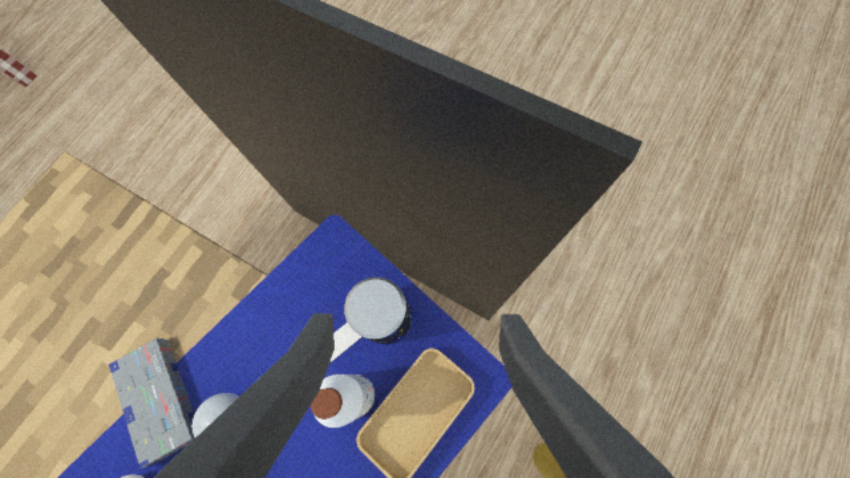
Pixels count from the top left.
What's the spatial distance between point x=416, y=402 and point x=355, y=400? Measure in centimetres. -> Roughly 12.5 centimeters
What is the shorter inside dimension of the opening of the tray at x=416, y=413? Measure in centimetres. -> Roughly 7.7 centimeters
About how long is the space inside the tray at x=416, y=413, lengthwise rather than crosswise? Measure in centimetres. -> Roughly 15.1 centimeters
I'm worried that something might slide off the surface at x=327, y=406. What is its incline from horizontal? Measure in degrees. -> Roughly 1°
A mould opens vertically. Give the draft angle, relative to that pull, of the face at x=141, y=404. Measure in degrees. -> Roughly 90°
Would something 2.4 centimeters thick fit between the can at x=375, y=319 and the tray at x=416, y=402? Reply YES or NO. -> YES
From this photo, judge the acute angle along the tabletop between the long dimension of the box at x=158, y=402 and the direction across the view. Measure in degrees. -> Roughly 60°
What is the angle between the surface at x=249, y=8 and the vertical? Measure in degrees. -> Roughly 0°
